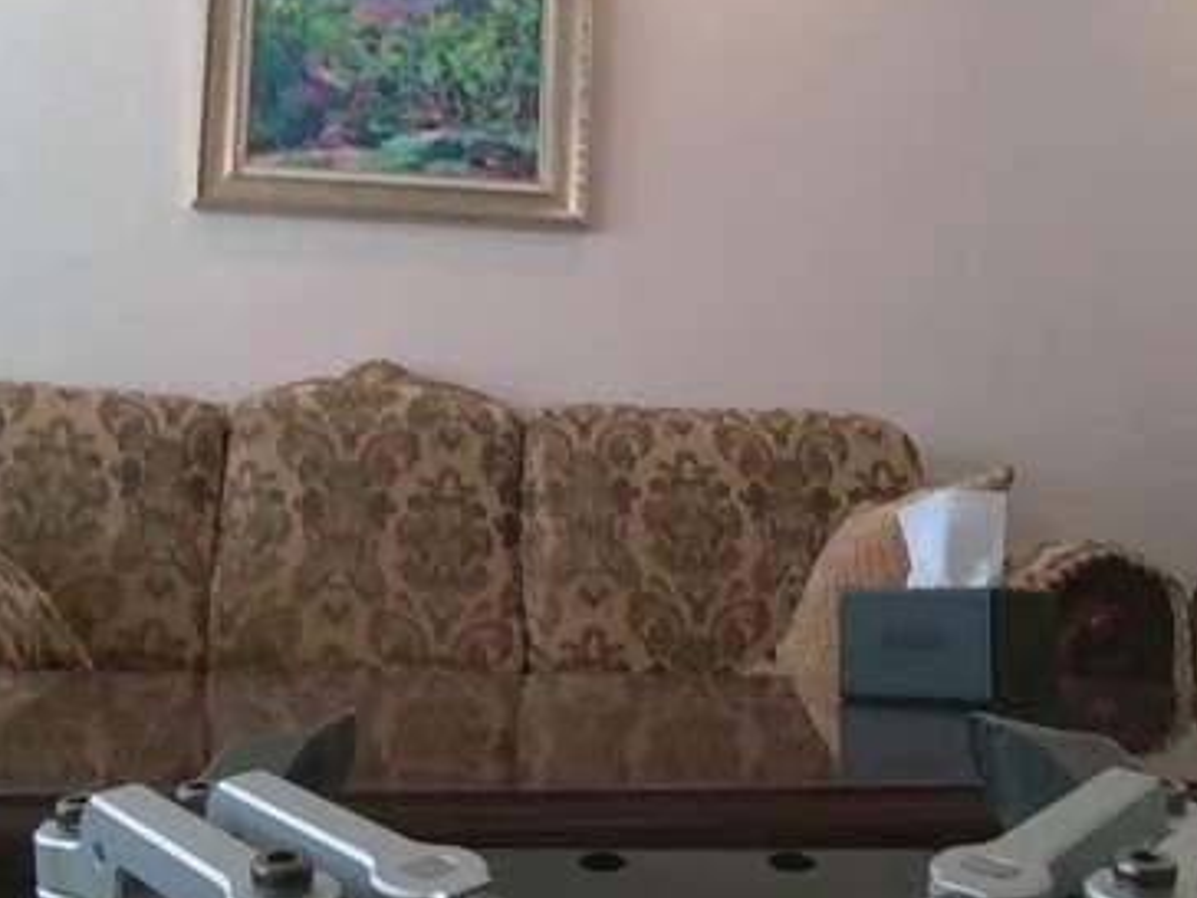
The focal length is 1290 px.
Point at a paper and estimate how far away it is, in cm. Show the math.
Pixel: (958, 524)
Edges: (905, 537), (1004, 537)
Span in pixels = 1004 - 905 = 99 px
True span: about 7.0 cm
Distance = focal length * true span / span in pixels = 1290 * 7.0 / 99 = 91.2 cm
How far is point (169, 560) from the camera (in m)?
2.124
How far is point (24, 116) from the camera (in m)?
2.489
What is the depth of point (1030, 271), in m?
2.768
